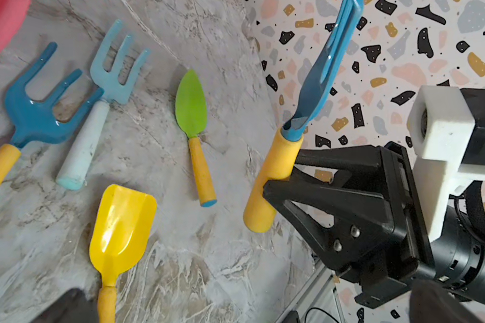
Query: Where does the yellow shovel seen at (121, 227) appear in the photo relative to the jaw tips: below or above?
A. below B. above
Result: B.
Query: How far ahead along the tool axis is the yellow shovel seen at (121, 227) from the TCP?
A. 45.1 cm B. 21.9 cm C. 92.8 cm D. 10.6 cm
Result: B.
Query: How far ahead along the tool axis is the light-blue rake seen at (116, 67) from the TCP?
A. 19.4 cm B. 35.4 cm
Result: B.
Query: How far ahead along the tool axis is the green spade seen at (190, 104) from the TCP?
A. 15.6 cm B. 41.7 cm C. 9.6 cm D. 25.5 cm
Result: B.
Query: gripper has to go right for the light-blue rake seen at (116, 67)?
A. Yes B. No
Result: B.
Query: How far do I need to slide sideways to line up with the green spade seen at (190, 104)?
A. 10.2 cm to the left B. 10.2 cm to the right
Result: A.
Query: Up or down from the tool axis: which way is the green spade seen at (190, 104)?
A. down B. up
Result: A.
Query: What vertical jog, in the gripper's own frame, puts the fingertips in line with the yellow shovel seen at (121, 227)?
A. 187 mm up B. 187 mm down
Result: B.
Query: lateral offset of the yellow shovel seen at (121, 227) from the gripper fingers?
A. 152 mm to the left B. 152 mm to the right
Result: A.
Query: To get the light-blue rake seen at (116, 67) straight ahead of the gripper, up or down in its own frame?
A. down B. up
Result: A.
